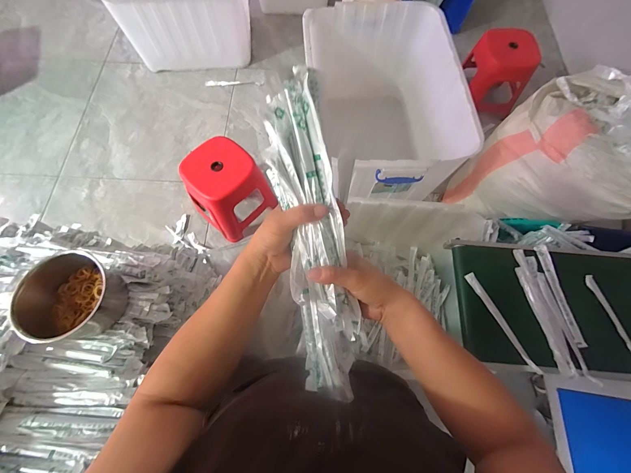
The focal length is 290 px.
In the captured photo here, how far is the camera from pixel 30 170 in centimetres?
149.6

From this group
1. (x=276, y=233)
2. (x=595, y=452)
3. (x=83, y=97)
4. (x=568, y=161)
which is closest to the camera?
(x=276, y=233)

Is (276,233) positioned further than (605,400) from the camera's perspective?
No

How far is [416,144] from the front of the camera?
4.651 ft

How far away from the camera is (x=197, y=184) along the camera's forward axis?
111.5 cm

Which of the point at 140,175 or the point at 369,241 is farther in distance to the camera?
the point at 140,175

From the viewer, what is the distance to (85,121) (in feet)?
5.088

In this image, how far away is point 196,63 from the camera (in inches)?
65.00

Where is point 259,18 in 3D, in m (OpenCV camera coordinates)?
(-0.354, -1.376, 1.827)

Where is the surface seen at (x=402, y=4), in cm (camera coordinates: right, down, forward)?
(36.5, -97.3, 121.6)

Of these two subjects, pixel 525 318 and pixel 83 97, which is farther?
pixel 83 97

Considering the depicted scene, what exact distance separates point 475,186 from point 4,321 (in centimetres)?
141.5

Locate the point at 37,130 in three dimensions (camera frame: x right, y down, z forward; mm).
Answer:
(-1436, -546, 1495)

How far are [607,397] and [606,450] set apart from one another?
0.148m

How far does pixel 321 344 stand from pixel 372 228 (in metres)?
0.841

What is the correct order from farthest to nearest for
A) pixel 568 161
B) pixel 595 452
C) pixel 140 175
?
pixel 140 175
pixel 595 452
pixel 568 161

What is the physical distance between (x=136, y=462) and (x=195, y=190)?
1.017 meters

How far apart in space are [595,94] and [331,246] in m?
1.045

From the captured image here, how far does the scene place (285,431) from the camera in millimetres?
236

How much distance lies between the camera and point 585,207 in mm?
831

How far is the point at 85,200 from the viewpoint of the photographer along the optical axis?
1.410 metres

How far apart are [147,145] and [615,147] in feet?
6.012

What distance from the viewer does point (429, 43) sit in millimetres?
1237
